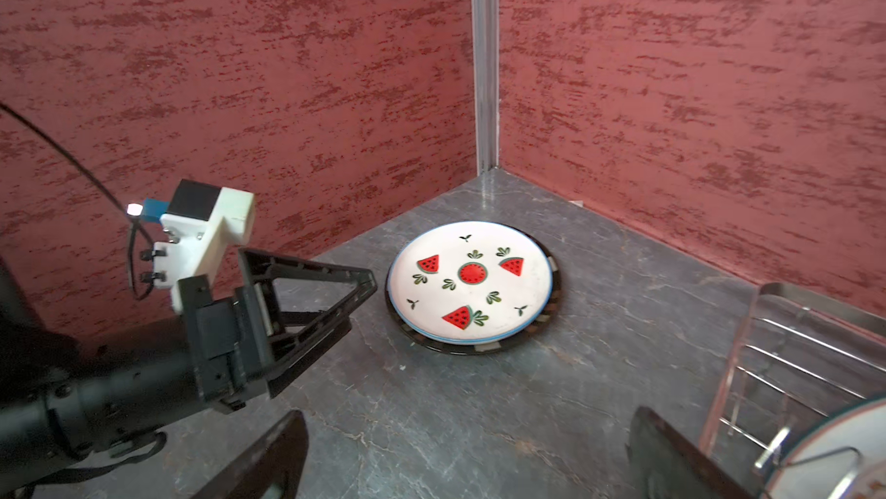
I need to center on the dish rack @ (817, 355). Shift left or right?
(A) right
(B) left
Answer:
(A) right
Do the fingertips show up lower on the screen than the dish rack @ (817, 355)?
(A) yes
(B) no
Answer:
(A) yes
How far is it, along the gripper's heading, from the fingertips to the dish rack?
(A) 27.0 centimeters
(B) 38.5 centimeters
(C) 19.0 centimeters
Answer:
(C) 19.0 centimeters
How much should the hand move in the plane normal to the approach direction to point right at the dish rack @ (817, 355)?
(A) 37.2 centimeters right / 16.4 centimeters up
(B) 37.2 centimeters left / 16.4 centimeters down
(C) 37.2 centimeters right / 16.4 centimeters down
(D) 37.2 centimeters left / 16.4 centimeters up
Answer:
(C) 37.2 centimeters right / 16.4 centimeters down
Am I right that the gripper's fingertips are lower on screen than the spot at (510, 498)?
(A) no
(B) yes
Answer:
(A) no
